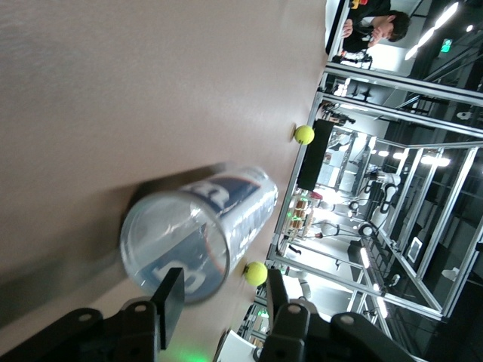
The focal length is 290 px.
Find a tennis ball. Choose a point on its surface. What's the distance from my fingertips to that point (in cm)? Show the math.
Where the fingertips would meet: at (225, 294), depth ≈ 16.4 cm
Tennis ball: at (255, 273), depth ≈ 84.0 cm
Ahead = object depth - fingertip depth = 84.0 - 16.4 = 67.6 cm
Right of the fingertips ≈ 4.4 cm
Down from the fingertips ≈ 19.4 cm
Straight-line distance = √(ahead² + right² + down²) = √(67.6² + 4.4² + 19.4²) = 70.5 cm
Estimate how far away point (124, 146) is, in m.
0.16
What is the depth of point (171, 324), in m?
0.14
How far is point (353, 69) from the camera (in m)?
1.35
